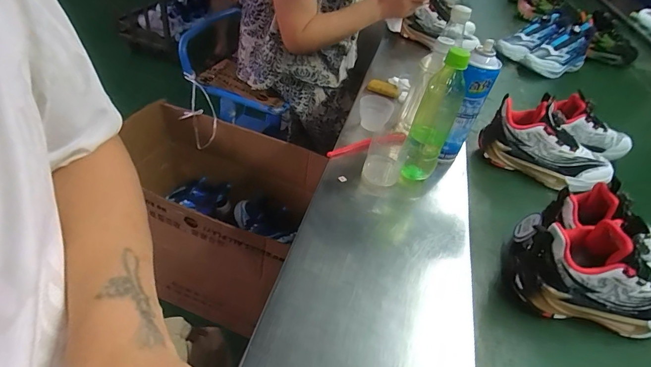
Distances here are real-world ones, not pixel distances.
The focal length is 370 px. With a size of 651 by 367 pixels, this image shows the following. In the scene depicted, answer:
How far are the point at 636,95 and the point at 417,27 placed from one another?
34.10 inches

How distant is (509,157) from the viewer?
70.4cm

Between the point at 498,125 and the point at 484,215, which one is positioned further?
the point at 498,125

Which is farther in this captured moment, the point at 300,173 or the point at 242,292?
the point at 300,173

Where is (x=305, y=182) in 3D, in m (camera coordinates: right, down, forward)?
(-0.060, -0.004, 1.114)

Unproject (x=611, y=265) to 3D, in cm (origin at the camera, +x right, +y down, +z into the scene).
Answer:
(33.3, 9.5, 43.0)

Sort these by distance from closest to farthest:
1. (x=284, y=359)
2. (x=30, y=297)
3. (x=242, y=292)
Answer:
(x=30, y=297) → (x=284, y=359) → (x=242, y=292)

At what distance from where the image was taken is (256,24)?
0.958m

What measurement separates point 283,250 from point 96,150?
49.4 centimetres

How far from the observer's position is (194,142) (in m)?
1.144

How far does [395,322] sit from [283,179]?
0.773m

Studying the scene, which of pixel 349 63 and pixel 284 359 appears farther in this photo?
pixel 349 63

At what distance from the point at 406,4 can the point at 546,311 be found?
68.5 cm

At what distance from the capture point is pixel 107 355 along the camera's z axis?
223 millimetres

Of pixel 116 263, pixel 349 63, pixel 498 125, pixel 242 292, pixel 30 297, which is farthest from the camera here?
pixel 349 63

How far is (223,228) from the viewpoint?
80.7 cm

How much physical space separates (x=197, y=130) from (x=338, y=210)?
0.706 metres

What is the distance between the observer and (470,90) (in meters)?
0.575

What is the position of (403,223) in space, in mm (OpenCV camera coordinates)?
(118, 60, 561)

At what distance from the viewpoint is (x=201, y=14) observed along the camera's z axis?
2224 mm

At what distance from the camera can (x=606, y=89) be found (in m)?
1.265

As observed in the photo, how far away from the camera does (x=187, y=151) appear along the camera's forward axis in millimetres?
1193

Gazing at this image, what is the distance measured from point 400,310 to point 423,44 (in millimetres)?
876
